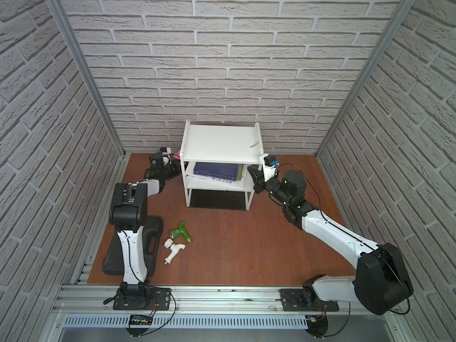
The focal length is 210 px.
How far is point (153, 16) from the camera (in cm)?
74.0
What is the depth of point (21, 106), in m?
0.587
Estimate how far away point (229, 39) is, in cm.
79.9
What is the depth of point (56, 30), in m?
0.736
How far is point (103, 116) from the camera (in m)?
1.035
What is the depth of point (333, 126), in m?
1.090
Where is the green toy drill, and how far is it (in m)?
(174, 233), 0.884 m
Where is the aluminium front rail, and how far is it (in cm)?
(223, 301), 76.7 cm
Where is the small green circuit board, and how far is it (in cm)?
(134, 319), 73.5 cm
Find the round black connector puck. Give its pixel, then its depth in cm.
(317, 326), 71.2 cm
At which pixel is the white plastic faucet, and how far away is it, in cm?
(174, 248), 85.8 cm
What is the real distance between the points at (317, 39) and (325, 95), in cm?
26.7
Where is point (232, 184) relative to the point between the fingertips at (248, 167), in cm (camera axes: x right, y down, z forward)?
-5.4, 6.7, 6.1
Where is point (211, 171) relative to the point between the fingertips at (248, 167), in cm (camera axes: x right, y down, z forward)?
-14.2, 1.6, 7.3
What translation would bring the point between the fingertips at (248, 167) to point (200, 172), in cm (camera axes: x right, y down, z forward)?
-18.9, 1.7, 7.5
